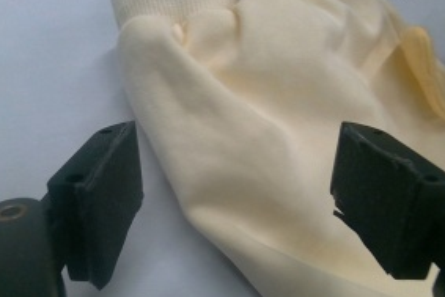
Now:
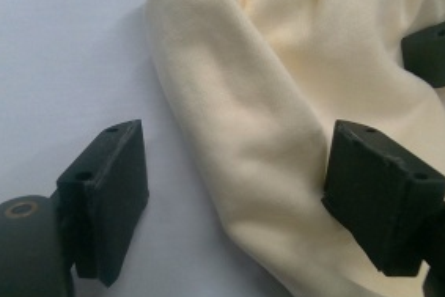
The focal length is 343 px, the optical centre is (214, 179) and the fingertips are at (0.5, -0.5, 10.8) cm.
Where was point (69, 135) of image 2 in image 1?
[55, 149]
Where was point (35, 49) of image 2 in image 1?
[29, 83]
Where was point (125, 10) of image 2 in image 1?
[99, 52]
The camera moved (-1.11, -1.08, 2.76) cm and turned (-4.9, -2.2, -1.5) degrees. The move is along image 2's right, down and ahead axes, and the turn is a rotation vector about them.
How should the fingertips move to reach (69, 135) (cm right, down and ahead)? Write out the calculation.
Same point in image 1: (55, 149)
Lens distortion: small
Without the rotation = (55, 149) rotated by (4.9, 2.2, 1.5) degrees = (70, 116)
Disparity in y = 116 - 135 = -19 px
Pixels from centre = 116 - 179 = -63 px
Depth = (focal length · move down - pixels from centre · move ahead) / disparity = (343 · (-1.08) - (-63) · 2.76) / (-19) = (-370.44 - (-173.88)) / (-19) = -196.56 / (-19) = 10.3 cm
Right of the camera = (x - centre x) · depth / focal length = (69 - 214) · 10.3 / 343 = -4.4 cm
Down from the camera = (y - centre y) · depth / focal length = (135 - 179) · 10.3 / 343 = -1.3 cm
From the fingertips = (right, down, depth) - fingertips = (-4.4, -1.3, 10.3) - (0.5, -0.5, 10.8) = (-4.9, -0.8, -0.5) cm
Between the fingers? maybe
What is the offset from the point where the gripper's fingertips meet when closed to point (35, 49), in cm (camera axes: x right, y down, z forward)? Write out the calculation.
Same point in image 1: (29, 83)
Lens distortion: small
Without the rotation = (29, 83) rotated by (4.9, 2.2, 1.5) degrees = (44, 48)
Disparity in x = 44 - 35 = 9 px, too small to triangulate
Depth by eye ≈ 11.3 cm
Right of the camera = (x - centre x) · depth / focal length = (35 - 214) · 11.3 / 343 = -5.9 cm
Down from the camera = (y - centre y) · depth / focal length = (49 - 179) · 11.3 / 343 = -4.3 cm
From the fingertips = (right, down, depth) - fingertips = (-5.9, -4.3, 11.3) - (0.5, -0.5, 10.8) = (-6.4, -3.8, 0.5) cm
Between the fingers? no
